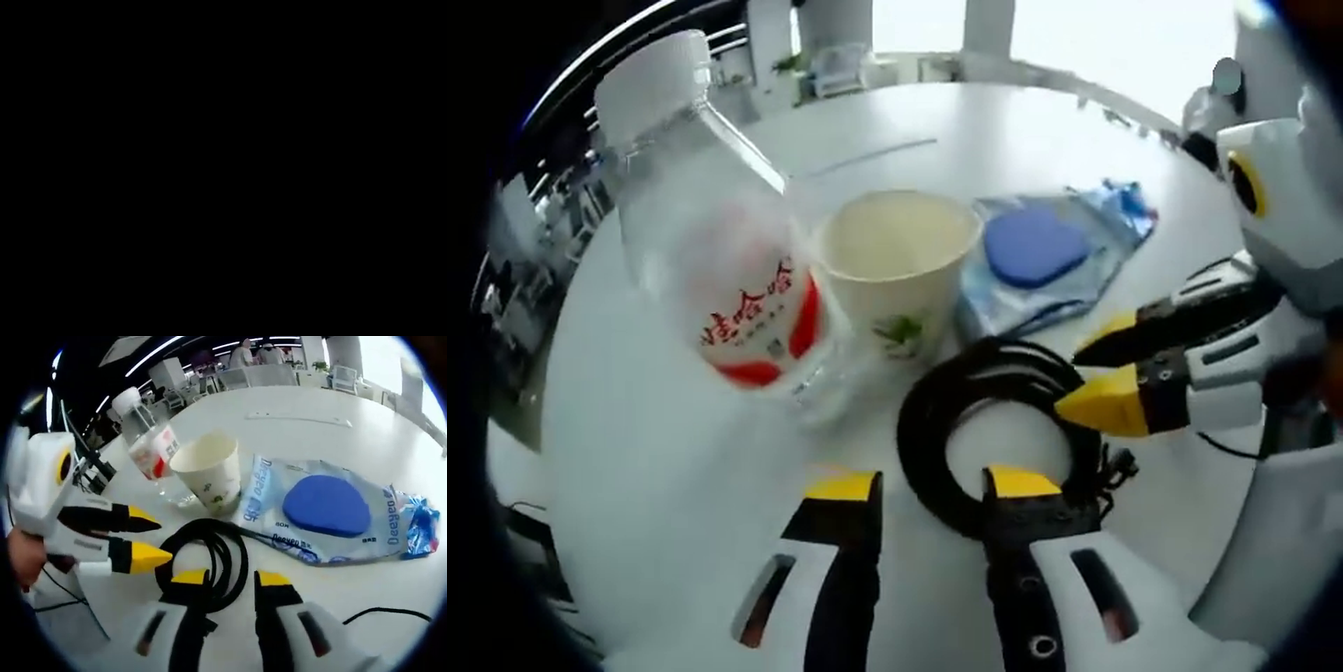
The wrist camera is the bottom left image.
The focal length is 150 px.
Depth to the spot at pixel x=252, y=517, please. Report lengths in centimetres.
15.6 cm
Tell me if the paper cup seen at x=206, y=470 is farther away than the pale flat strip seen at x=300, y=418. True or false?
False
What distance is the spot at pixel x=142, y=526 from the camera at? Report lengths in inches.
5.6 in
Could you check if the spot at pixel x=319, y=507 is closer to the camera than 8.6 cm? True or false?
False
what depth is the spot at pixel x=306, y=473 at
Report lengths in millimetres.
168 mm
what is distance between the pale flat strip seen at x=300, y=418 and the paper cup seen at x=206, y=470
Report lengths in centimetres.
32.5 cm
